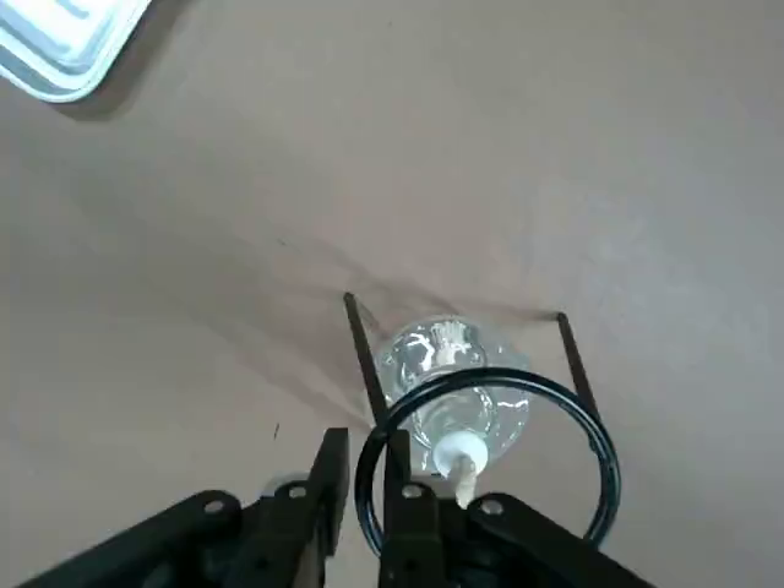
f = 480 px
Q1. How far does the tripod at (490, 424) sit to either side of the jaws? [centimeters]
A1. 4.9 centimeters to the right

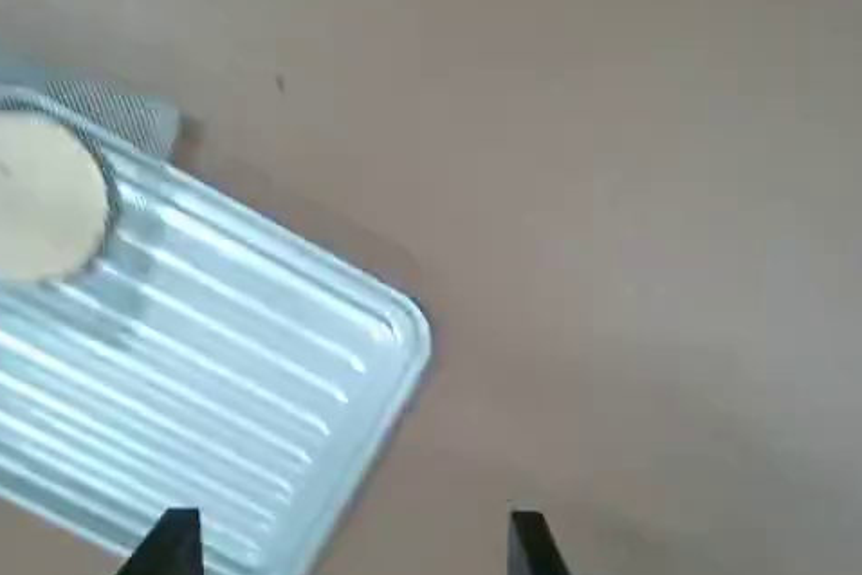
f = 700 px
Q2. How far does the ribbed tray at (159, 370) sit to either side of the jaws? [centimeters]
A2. 12.0 centimeters to the left

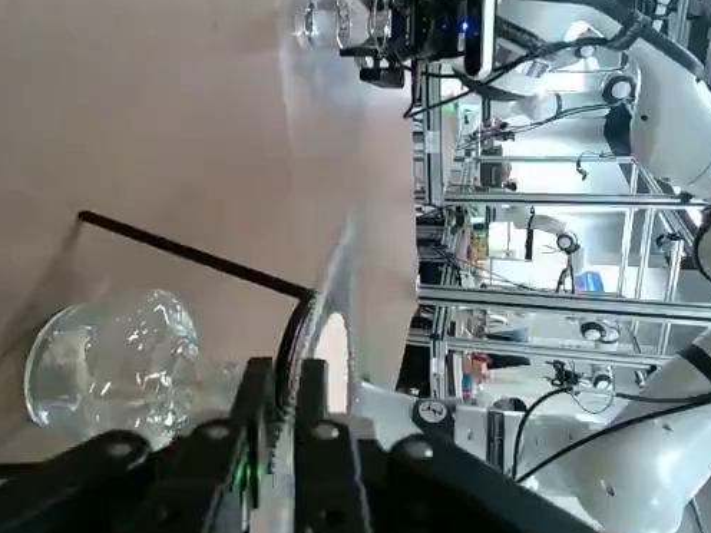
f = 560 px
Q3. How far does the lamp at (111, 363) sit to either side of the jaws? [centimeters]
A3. 8.3 centimeters to the left

